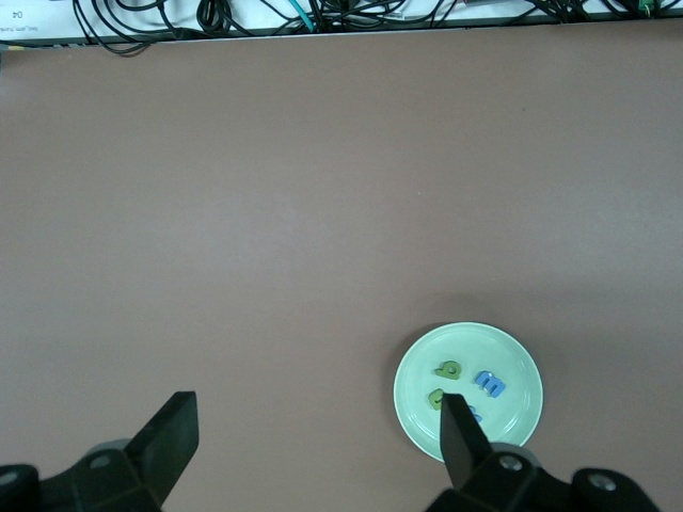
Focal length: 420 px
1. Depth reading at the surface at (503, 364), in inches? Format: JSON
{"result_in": 22.9}
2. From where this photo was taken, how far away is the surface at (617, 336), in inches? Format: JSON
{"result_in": 22.6}
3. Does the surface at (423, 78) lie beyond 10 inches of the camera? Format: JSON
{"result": true}
